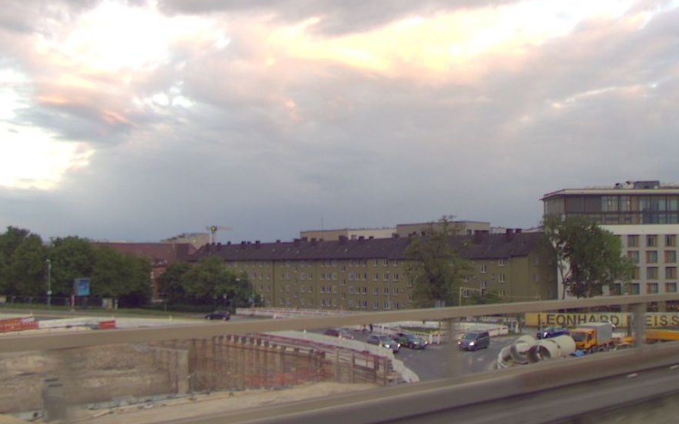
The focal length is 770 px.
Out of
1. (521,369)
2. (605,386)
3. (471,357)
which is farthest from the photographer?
(471,357)

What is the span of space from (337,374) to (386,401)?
10.5m

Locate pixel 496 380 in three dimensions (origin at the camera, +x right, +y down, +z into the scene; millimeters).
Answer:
(12826, 13266, 62848)

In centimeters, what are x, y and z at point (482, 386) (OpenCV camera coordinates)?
(1106, 1303, 5936)

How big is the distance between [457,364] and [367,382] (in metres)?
9.91

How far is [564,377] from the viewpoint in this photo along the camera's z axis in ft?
115

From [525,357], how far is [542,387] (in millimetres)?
20755

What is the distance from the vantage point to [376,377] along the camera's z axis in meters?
67.0

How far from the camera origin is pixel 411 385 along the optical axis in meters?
54.5

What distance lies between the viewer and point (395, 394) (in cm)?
6216

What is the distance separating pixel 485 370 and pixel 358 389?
1282 centimetres

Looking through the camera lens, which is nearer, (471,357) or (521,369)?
(521,369)

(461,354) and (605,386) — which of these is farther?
(461,354)

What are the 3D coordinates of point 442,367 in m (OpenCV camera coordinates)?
(9.24, 13.57, 68.98)

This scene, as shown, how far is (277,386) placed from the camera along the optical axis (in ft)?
231

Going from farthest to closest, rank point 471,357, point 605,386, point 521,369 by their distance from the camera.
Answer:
point 471,357, point 521,369, point 605,386

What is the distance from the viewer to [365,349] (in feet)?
255

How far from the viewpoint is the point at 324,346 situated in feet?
246

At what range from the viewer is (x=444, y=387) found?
58.6 metres

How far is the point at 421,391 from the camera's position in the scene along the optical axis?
53787 millimetres

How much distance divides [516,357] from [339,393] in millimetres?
21195

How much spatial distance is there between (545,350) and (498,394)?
73.1 feet
